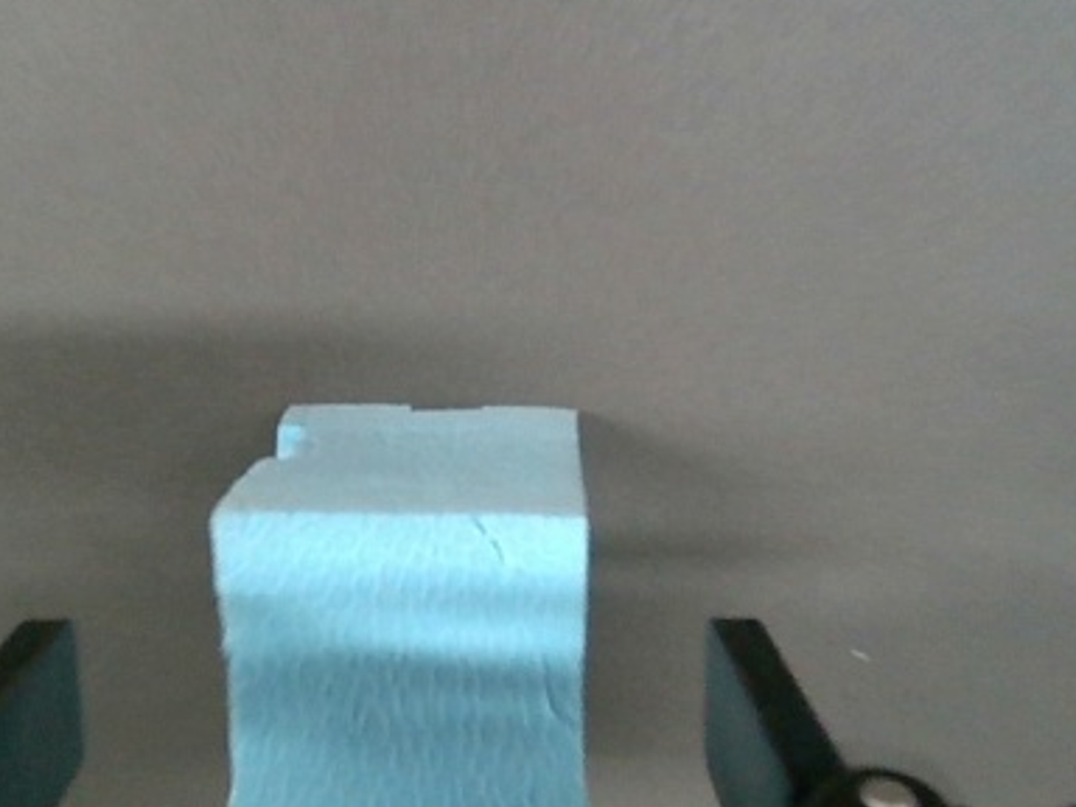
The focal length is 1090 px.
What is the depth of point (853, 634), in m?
0.237
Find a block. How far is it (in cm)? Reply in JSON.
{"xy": [407, 553], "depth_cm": 15.3}
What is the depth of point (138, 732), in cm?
24.6
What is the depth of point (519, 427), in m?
0.216
